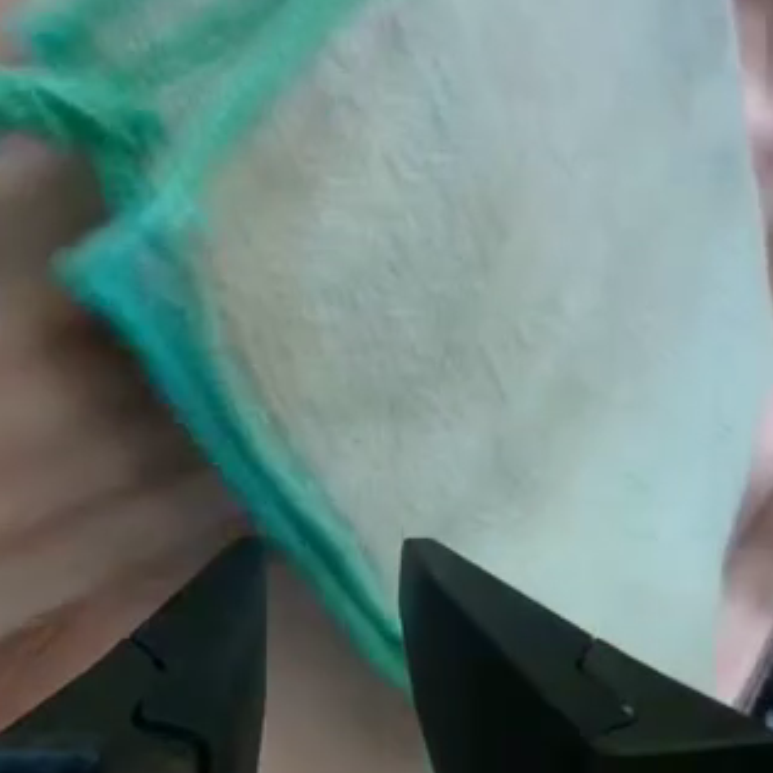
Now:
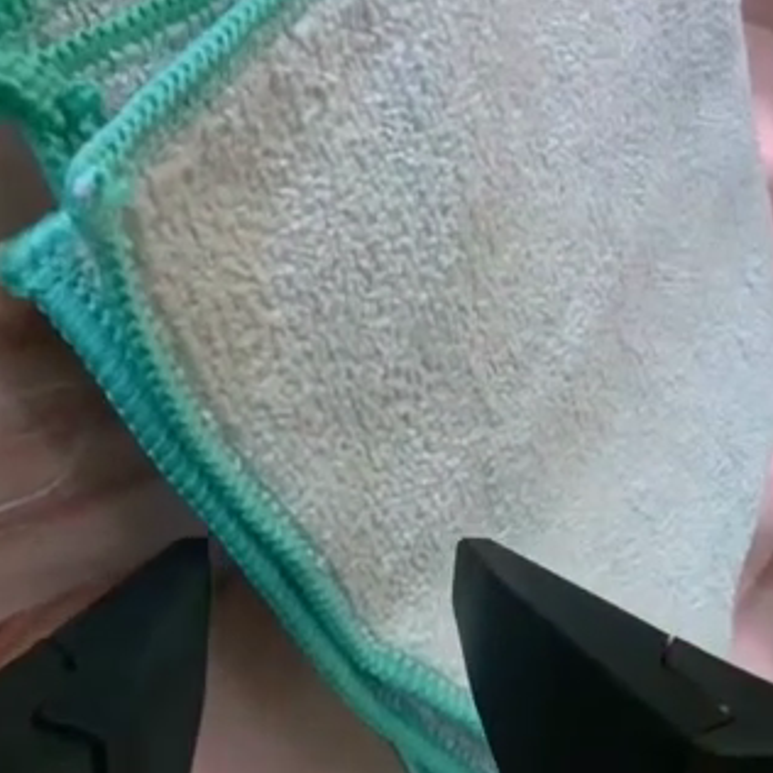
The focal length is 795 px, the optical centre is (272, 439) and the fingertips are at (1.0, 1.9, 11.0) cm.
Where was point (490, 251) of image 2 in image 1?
[502, 240]
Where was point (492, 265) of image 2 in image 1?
[504, 253]
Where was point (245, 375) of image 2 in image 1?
[290, 371]
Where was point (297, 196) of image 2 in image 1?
[333, 199]
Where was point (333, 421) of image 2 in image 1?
[366, 409]
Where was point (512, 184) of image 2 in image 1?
[523, 178]
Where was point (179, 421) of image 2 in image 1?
[234, 418]
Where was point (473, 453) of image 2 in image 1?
[487, 431]
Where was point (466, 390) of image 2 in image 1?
[481, 372]
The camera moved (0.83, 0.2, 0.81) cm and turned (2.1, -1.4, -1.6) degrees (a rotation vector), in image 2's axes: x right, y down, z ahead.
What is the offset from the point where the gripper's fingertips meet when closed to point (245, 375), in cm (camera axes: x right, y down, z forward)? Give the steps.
In image 1: (290, 371)
Lens distortion: small
With the camera's turn undone = (290, 371) rotated by (-2.1, 1.4, 1.6) degrees = (311, 401)
Shift in x = 311 - 245 = 66 px
Pixels from centre = 311 - 272 = 39 px
Depth = (focal length · move right - pixels from centre · move ahead) / shift = (795 · 0.83 - 39 · 0.81) / 66 = (659.85 - 31.59) / 66 = 628.26 / 66 = 9.5 cm
Right of the camera = (x - centre x) · depth / focal length = (245 - 272) · 9.5 / 795 = -0.3 cm
Down from the camera = (y - centre y) · depth / focal length = (375 - 439) · 9.5 / 795 = -0.8 cm
From the fingertips = (right, down, depth) - fingertips = (-0.3, -0.8, 9.5) - (1.0, 1.9, 11.0) = (-1.3, -2.7, -1.5) cm
Would closing now pinch that exact spot? no
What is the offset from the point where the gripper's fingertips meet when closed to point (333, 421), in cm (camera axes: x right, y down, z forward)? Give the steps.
In image 1: (366, 409)
Lens distortion: small
With the camera's turn undone = (366, 409) rotated by (-2.1, 1.4, 1.6) degrees = (386, 441)
Shift in x = 386 - 333 = 53 px
Pixels from centre = 386 - 272 = 114 px
Depth = (focal length · move right - pixels from centre · move ahead) / shift = (795 · 0.83 - 114 · 0.81) / 53 = (659.85 - 92.34) / 53 = 567.51 / 53 = 10.7 cm
Right of the camera = (x - centre x) · depth / focal length = (333 - 272) · 10.7 / 795 = 0.8 cm
Down from the camera = (y - centre y) · depth / focal length = (421 - 439) · 10.7 / 795 = -0.2 cm
From the fingertips = (right, down, depth) - fingertips = (0.8, -0.2, 10.7) - (1.0, 1.9, 11.0) = (-0.2, -2.1, -0.3) cm
Would closing now pinch that exact spot? no
